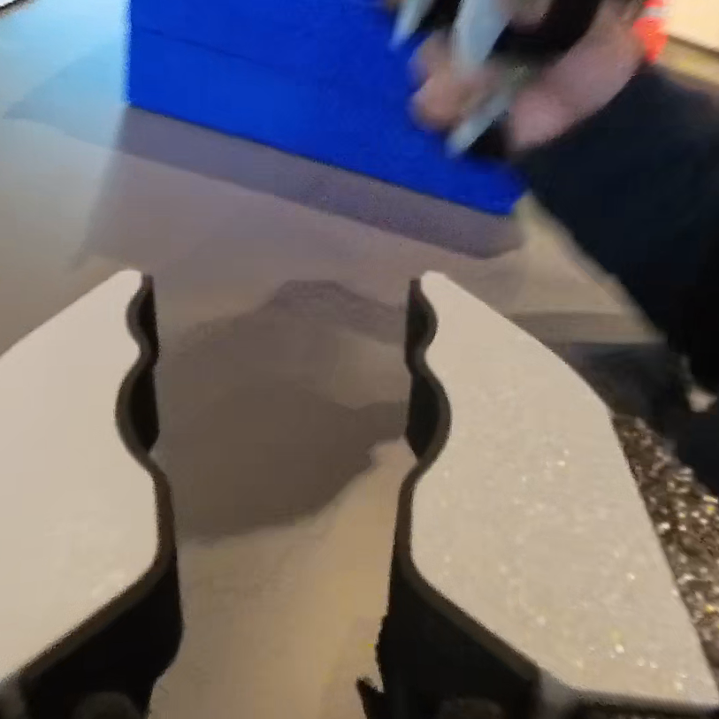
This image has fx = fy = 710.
What's the camera's distance to the point at (27, 460)?
A) 17.7cm
B) 3.7cm
C) 8.1cm
C
What's the spatial distance between the point at (27, 460) and the point at (118, 92)?
A) 10.9cm
B) 17.5cm
C) 27.9cm
D) 44.5cm
D
What margin of depth does the point at (118, 92) have over the point at (418, 417)?
A) 70.7cm
B) 17.5cm
C) 142.1cm
D) 35.2cm
D
Is the point at (461, 498) nearer than 11cm to the camera or not?
A) Yes
B) No
A
What's the distance from my viewpoint to the point at (275, 640)?
A) 11.0cm
B) 19.7cm
B
ok so the point at (217, 34) and the point at (421, 310), which one is further away from the camera in this shot
A) the point at (421, 310)
B) the point at (217, 34)
B
Kindly provide the distance between the point at (461, 498) and the point at (418, 417).
A) 9.5cm
B) 5.0cm
C) 2.6cm
C
